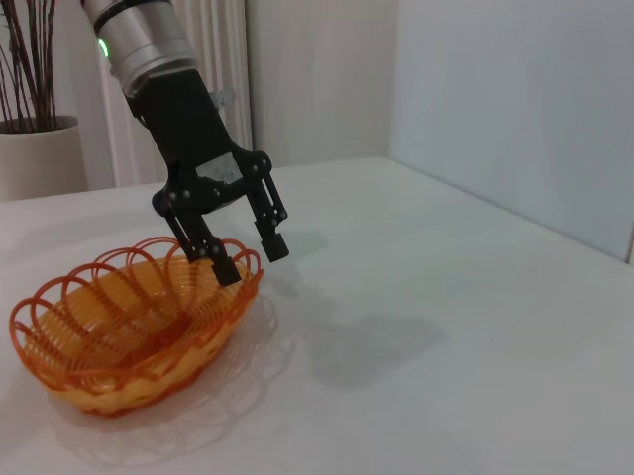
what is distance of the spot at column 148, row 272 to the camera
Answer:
Depth: 45.3 centimeters.
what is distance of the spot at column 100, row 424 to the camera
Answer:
Depth: 33.4 centimeters.
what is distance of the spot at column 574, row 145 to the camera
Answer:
Depth: 53.7 centimeters.
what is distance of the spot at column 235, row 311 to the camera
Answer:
Depth: 37.8 centimeters.
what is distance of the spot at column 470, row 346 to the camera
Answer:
Depth: 39.7 centimeters.
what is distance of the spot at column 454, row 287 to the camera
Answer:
Depth: 47.3 centimeters.
